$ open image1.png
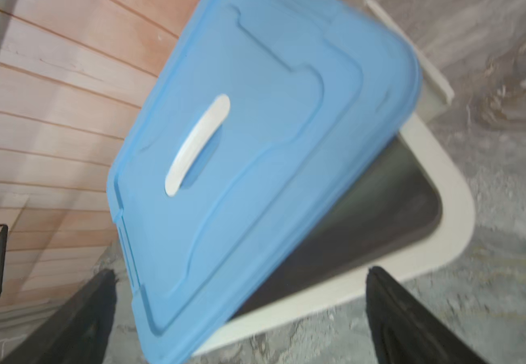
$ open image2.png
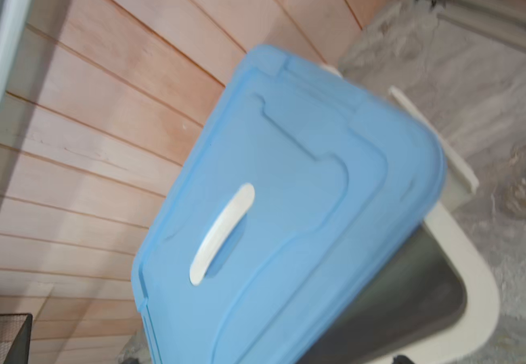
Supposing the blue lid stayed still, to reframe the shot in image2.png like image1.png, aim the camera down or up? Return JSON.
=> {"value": "down"}
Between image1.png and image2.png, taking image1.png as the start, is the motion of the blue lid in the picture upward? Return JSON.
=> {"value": "no"}
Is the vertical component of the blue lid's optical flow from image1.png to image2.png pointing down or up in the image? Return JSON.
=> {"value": "down"}
